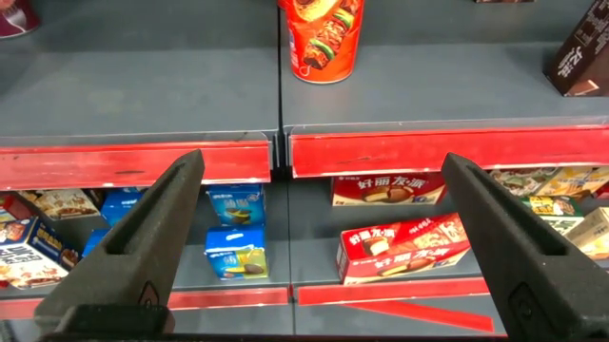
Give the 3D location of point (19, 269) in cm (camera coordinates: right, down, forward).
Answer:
(-46.5, 15.8, 50.1)

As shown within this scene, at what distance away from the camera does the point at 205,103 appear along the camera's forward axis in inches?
12.54

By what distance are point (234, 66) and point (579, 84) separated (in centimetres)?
36.7

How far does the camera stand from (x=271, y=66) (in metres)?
0.358

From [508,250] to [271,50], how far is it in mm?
349

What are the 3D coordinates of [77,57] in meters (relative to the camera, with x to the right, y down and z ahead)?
(-0.263, -0.132, 0.353)

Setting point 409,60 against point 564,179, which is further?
point 564,179

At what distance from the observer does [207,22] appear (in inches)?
16.10

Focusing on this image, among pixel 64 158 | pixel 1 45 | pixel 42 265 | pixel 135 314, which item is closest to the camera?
pixel 135 314

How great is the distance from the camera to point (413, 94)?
1.130 feet

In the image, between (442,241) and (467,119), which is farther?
(442,241)

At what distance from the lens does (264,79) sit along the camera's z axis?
13.62 inches

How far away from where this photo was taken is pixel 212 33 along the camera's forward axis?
39.3 centimetres

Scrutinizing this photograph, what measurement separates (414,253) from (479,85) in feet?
0.939

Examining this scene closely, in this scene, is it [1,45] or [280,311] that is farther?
[280,311]

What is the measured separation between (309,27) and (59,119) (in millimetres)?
256

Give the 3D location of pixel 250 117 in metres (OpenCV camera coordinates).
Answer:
(-0.055, -0.055, 0.311)

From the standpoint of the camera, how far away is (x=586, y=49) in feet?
1.020

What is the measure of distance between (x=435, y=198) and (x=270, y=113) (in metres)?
0.464

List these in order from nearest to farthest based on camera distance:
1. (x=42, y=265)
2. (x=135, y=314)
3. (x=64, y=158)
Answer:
(x=135, y=314) → (x=64, y=158) → (x=42, y=265)

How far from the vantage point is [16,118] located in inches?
11.53

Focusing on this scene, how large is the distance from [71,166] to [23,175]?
0.043m

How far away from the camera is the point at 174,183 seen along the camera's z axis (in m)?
0.102
